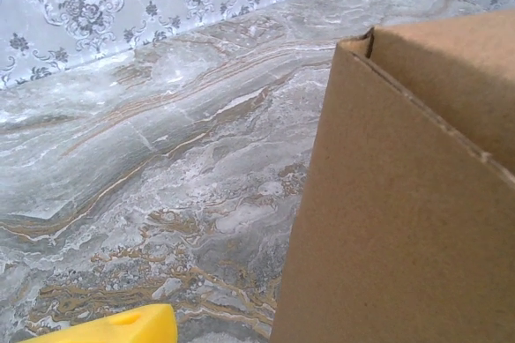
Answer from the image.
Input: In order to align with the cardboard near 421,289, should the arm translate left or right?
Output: right
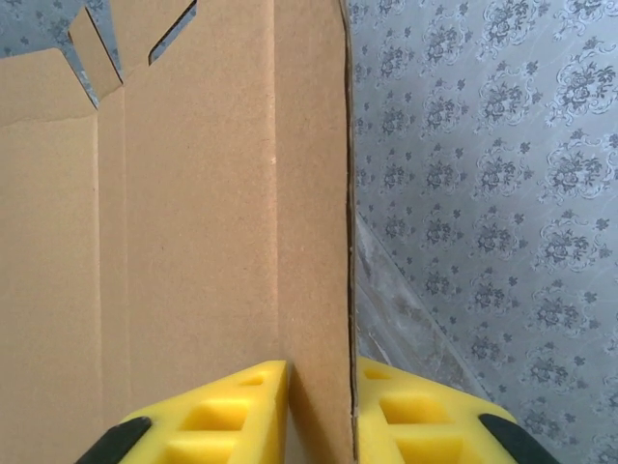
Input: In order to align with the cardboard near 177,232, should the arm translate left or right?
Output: left
